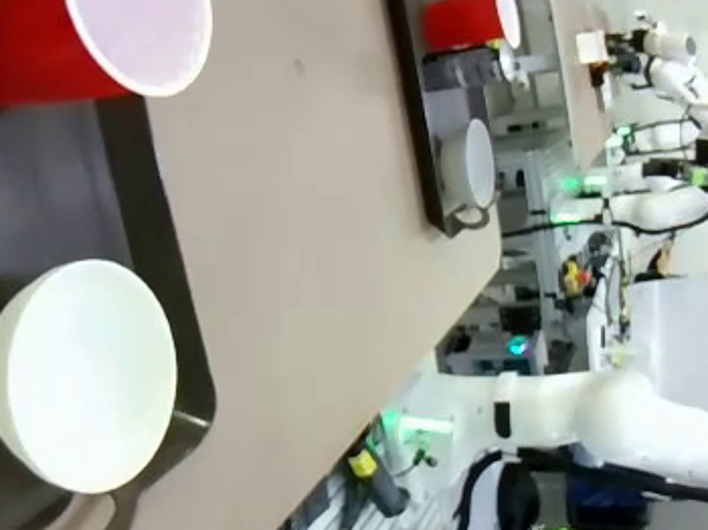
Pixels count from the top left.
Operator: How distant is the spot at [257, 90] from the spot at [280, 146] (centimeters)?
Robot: Roughly 5.5 cm in a straight line.
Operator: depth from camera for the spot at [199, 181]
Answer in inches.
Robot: 21.0 in.
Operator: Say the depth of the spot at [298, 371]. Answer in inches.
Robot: Looks like 24.8 in.
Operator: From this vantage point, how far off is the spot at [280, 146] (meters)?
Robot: 0.642 m, roughly.
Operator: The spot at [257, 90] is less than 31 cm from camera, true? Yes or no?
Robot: no
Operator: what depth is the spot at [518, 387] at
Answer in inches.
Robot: Estimated at 43.8 in.
